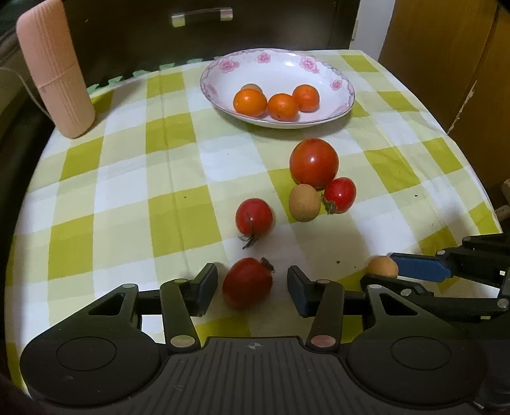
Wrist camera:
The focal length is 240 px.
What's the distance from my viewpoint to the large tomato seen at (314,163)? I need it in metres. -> 0.186 m, roughly.
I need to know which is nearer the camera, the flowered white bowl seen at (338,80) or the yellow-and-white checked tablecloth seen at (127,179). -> Looks like the yellow-and-white checked tablecloth.
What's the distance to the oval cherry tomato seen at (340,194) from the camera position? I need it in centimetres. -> Maybe 18.7 cm.
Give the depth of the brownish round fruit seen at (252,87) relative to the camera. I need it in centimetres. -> About 24.4 cm from the camera.
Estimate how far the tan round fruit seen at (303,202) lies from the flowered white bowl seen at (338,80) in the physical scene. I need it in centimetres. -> My estimate is 20.1 cm.
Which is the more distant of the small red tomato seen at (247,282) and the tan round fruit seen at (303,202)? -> The tan round fruit is farther.
